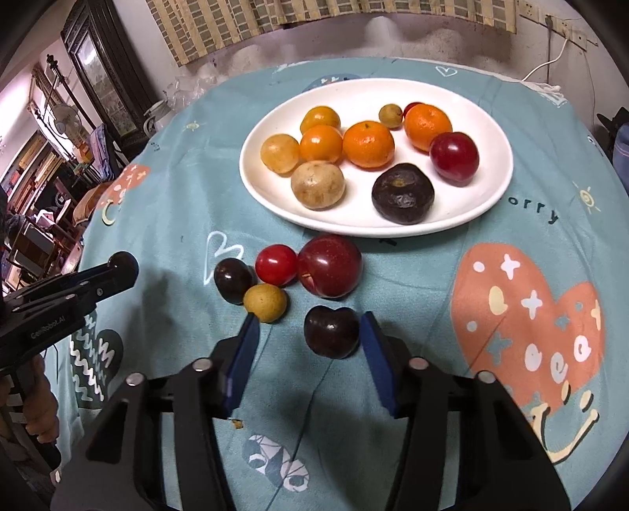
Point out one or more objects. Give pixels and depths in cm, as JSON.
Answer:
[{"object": "white oval plate", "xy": [491, 188], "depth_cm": 13.2}, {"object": "yellow fruit", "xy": [265, 302], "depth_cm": 14.1}, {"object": "dark heart-shaped plum", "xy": [332, 334], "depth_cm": 12.0}, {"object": "red tomato", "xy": [276, 264], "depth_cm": 15.0}, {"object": "big red plum", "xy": [329, 265], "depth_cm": 13.2}]

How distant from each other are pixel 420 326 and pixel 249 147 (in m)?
0.215

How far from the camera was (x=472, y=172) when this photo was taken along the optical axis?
145mm

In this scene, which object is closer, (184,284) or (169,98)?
(184,284)

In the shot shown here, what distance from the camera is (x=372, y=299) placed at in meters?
0.144

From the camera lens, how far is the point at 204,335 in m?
0.161

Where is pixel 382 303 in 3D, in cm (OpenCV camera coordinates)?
(4.3, 2.8, 14.2)

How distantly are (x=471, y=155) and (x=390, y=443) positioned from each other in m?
0.197

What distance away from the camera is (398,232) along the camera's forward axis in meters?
0.125

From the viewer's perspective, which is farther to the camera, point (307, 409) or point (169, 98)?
point (169, 98)

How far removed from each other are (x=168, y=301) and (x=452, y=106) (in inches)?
13.85

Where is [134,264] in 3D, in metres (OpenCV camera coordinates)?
(-0.140, 0.006, 0.153)

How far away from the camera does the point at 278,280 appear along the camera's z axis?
0.152 m

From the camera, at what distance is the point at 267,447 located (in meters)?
0.112

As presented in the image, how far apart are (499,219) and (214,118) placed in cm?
44.7

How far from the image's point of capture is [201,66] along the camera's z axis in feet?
2.842

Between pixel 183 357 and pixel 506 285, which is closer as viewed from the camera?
pixel 506 285

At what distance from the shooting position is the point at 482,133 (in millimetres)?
167
